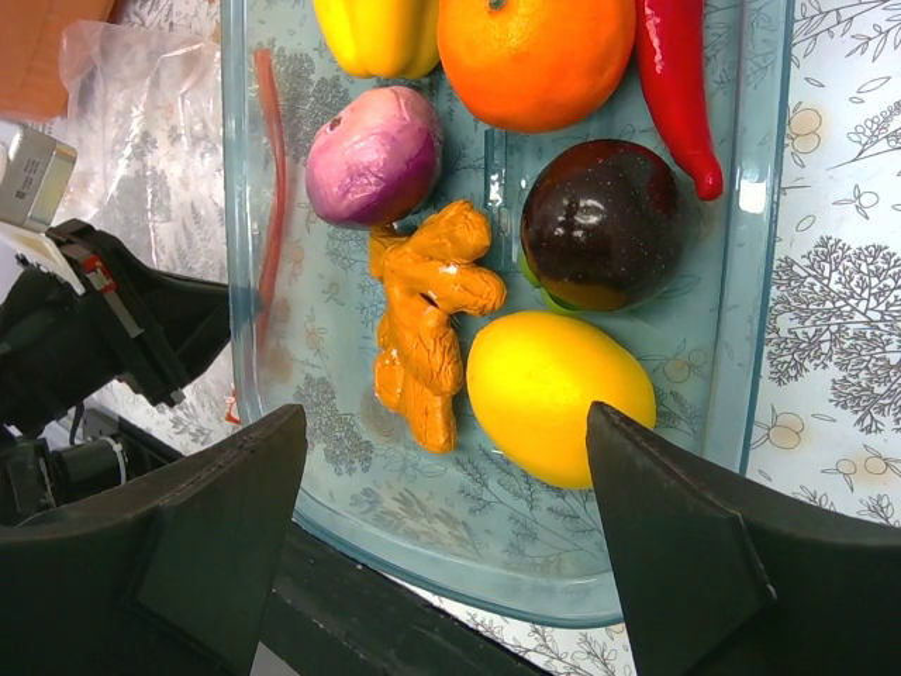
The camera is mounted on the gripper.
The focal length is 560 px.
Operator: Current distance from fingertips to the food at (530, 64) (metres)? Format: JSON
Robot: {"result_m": 0.129}
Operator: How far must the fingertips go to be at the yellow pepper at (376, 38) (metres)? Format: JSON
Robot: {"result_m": 0.203}
